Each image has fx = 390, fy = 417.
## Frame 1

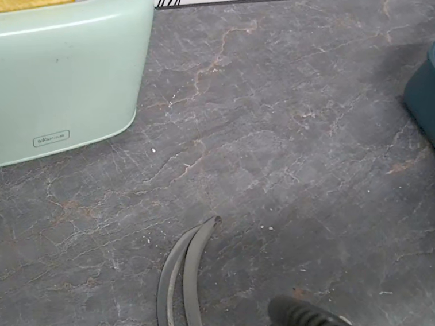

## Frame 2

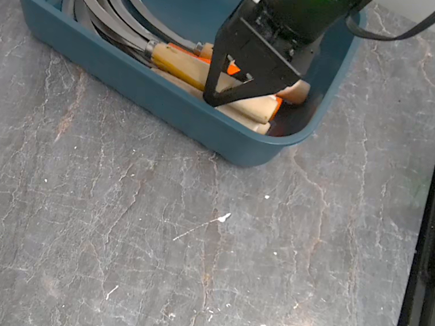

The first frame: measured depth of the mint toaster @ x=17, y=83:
301 mm
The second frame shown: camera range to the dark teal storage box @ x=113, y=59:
373 mm
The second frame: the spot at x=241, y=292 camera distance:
370 mm
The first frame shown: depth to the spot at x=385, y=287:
461 mm
